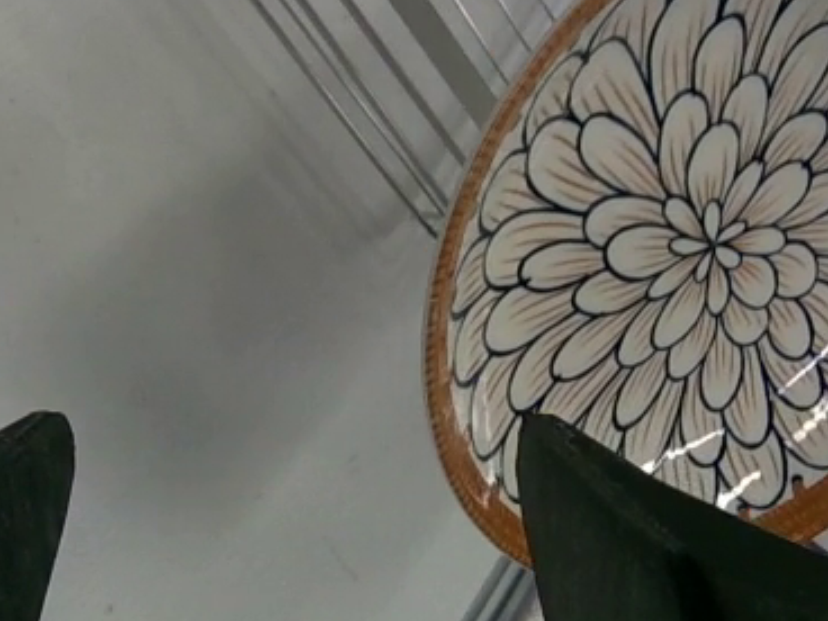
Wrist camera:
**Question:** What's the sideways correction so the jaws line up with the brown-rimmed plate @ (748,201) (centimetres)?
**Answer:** 12.1 cm right

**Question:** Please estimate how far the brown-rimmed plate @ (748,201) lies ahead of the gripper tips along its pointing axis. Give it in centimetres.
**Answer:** 9.8 cm

